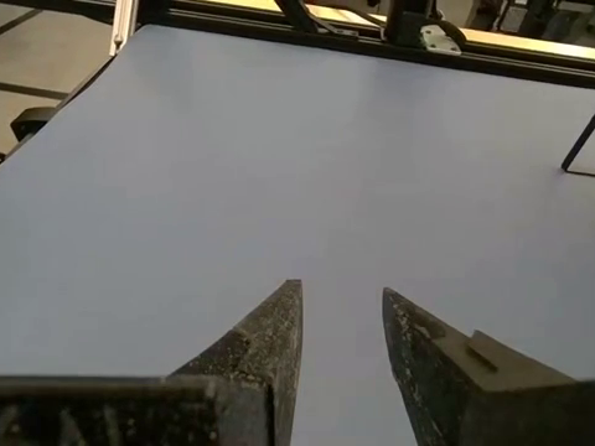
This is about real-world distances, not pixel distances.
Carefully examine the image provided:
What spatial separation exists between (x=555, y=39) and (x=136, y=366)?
125.18 inches

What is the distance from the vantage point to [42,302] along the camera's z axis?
25.4cm

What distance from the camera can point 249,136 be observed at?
0.403 metres

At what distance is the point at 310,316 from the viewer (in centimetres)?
26.8

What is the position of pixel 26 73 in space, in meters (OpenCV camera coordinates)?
(-1.354, -0.746, 1.990)

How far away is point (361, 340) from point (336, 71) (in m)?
0.382

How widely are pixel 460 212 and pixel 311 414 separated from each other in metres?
0.223

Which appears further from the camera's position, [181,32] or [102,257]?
[181,32]

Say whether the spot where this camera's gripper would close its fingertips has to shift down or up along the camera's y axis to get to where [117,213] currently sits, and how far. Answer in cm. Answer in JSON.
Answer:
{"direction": "up", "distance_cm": 2.6}

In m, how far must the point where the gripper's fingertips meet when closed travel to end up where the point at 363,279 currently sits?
0.190

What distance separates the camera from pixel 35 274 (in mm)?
267

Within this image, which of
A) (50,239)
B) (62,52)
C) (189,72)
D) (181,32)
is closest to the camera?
(50,239)

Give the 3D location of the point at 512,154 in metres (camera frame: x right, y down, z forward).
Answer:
(0.232, -0.074, 0.430)

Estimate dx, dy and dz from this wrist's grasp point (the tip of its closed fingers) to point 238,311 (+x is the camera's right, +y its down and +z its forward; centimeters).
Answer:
(-5.0, 4.0, 15.6)

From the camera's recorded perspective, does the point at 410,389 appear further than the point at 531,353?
No

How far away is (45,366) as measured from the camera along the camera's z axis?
227 mm

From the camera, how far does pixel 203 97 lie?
447mm

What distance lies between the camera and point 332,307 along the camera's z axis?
0.900 ft

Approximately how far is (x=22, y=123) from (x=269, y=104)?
0.818 feet

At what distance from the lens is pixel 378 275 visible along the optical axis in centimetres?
29.8

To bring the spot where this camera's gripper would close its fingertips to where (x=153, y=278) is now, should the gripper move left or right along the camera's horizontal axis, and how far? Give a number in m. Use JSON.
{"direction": "left", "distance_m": 0.110}

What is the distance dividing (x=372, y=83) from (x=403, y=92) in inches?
1.61

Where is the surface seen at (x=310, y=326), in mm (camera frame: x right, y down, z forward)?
(9, 68, 263)

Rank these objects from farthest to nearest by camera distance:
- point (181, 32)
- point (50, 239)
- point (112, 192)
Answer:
point (181, 32)
point (112, 192)
point (50, 239)

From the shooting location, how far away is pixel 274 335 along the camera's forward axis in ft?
0.236

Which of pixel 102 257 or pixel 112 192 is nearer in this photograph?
pixel 102 257

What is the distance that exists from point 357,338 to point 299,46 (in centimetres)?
45.3
